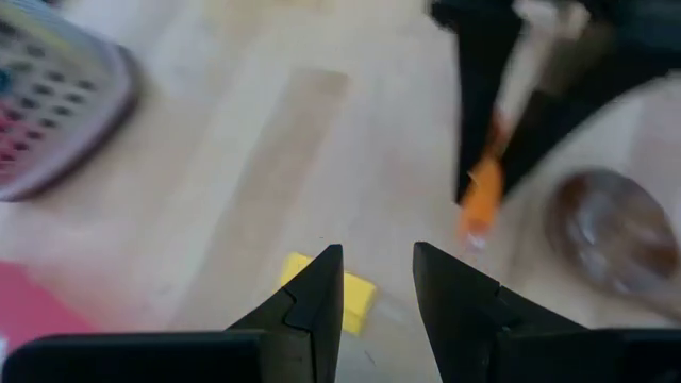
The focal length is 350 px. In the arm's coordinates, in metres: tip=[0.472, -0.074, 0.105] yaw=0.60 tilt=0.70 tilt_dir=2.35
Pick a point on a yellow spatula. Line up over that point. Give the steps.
Yellow spatula: pixel (353, 296)
Spot straight below the gripper: (387, 285)
Error right in the image: about -0.020 m
Error up in the image: about -0.007 m
Image right, in the arm's axes = (cos(yaw), sin(yaw)) = (cos(0.60), sin(0.60)) = (0.825, 0.565)
Image up, in the arm's axes = (-sin(yaw), cos(yaw)) = (-0.565, 0.825)
Move = error right * image right + error up * image up = -0.020 * (0.825, 0.565) + (-0.007) * (-0.565, 0.825) = (-0.013, -0.017) m
New position = tip + move = (0.472, -0.074) + (-0.013, -0.017) = (0.459, -0.091) m
Distance to move = sqrt((-0.013)^2 + (-0.017)^2) = 0.021 m
Lined up already (within 0.02 m)? 0.021 >= 0.02, so no
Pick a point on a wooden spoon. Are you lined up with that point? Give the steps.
Wooden spoon: pixel (615, 236)
Spot straight below the gripper: (387, 285)
Error right in the image: about 0.120 m
Error up in the image: about 0.020 m
Image right, in the arm's axes = (cos(yaw), sin(yaw)) = (cos(0.60), sin(0.60)) = (0.825, 0.565)
Image up, in the arm's axes = (-sin(yaw), cos(yaw)) = (-0.565, 0.825)
Move = error right * image right + error up * image up = 0.120 * (0.825, 0.565) + 0.020 * (-0.565, 0.825) = (0.088, 0.084) m
New position = tip + move = (0.472, -0.074) + (0.088, 0.084) = (0.560, 0.010) m
Distance to move = sqrt(0.088^2 + 0.084^2) = 0.122 m
Lined up (within 0.02 m)? 0.122 >= 0.02, so no
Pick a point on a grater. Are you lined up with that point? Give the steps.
Grater: pixel (53, 117)
Spot straight below the gripper: (387, 285)
Error right in the image: about -0.234 m
Error up in the image: about 0.117 m
Image right, in the arm's axes = (cos(yaw), sin(yaw)) = (cos(0.60), sin(0.60)) = (0.825, 0.565)
Image up, in the arm's axes = (-sin(yaw), cos(yaw)) = (-0.565, 0.825)
Move = error right * image right + error up * image up = -0.234 * (0.825, 0.565) + 0.117 * (-0.565, 0.825) = (-0.259, -0.036) m
New position = tip + move = (0.472, -0.074) + (-0.259, -0.036) = (0.213, -0.110) m
Distance to move = sqrt((-0.259)^2 + (-0.036)^2) = 0.261 m
Lined up (within 0.02 m)? 0.261 >= 0.02, so no
